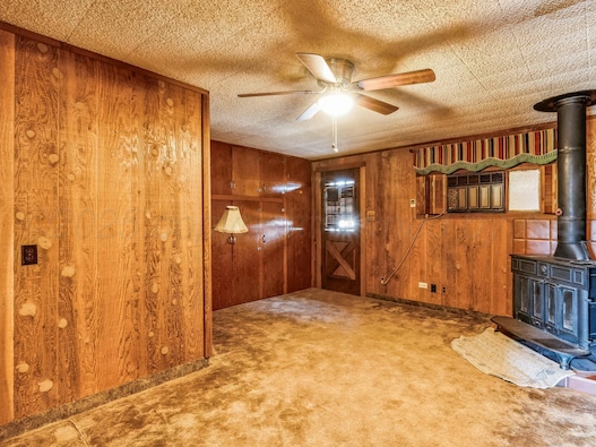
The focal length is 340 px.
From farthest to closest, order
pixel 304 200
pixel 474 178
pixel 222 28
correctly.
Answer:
pixel 304 200 → pixel 474 178 → pixel 222 28

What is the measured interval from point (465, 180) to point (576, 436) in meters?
3.36

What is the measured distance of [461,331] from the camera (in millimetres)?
3907

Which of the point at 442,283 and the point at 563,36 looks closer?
the point at 563,36

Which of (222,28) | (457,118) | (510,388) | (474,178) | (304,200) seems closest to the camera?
(222,28)

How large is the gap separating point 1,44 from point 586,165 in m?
4.86

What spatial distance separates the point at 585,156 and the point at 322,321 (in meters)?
3.33

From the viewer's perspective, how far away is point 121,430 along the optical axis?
214 cm

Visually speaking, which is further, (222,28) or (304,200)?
(304,200)

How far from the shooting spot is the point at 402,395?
247 centimetres

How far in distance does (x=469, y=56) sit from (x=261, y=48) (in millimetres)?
1467

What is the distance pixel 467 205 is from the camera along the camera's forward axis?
463 cm

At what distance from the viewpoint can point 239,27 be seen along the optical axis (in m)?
2.06

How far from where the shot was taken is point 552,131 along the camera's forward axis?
12.6 ft

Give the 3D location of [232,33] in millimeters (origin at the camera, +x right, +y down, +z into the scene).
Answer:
(-404, -1184, 2119)

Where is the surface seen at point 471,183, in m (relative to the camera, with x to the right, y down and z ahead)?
(2.42, -0.55, 4.59)

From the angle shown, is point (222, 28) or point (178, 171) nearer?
point (222, 28)

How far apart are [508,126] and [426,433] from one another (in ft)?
12.1

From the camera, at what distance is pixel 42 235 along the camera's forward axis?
2.22 meters

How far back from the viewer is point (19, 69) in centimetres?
215

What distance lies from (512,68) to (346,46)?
1363 millimetres

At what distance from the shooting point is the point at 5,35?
210 centimetres

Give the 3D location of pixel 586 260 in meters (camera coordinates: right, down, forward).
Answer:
(2.72, 0.35, 3.05)
